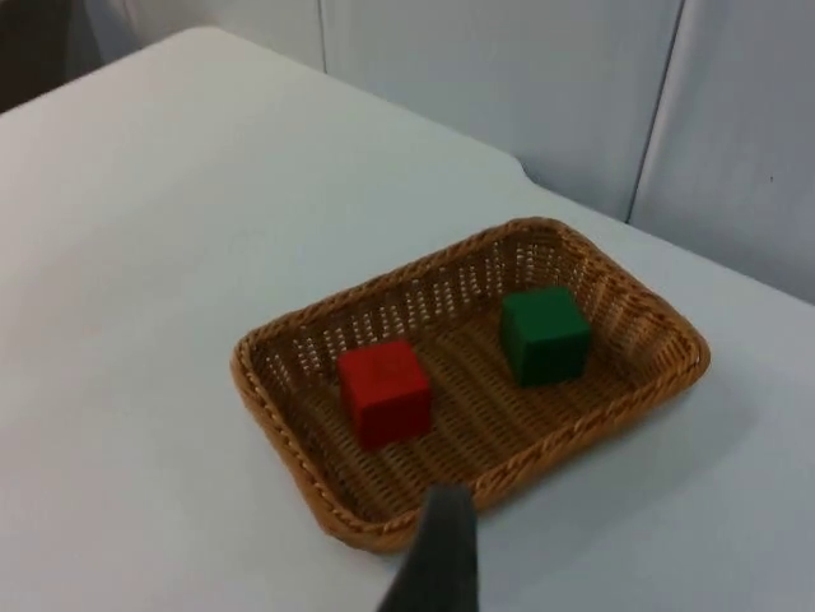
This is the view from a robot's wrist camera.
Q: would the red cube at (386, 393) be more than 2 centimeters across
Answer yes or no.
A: yes
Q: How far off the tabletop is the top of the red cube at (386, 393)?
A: roughly 6.3 centimeters
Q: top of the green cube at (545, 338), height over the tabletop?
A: roughly 6.2 centimeters
